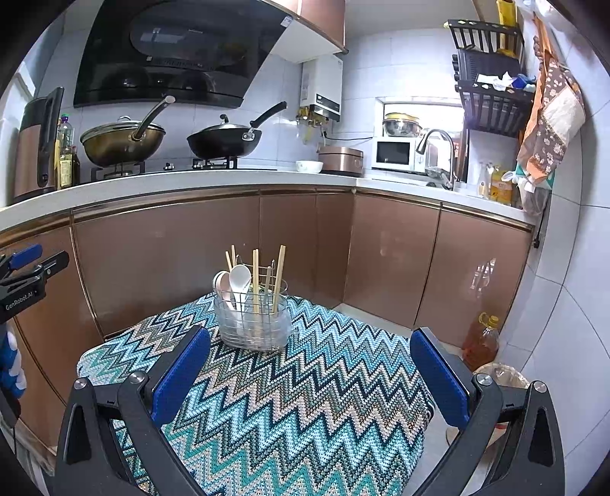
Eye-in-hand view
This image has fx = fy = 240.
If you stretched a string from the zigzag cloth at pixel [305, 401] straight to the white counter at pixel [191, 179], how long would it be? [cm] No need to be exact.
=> 56 centimetres
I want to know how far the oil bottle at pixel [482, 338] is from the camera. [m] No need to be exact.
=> 0.77 metres
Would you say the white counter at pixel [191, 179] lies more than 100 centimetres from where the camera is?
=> no
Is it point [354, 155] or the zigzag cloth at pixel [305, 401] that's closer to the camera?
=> the zigzag cloth at pixel [305, 401]
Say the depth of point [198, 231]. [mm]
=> 591 millimetres
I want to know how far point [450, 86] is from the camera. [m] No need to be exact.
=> 1.07 metres
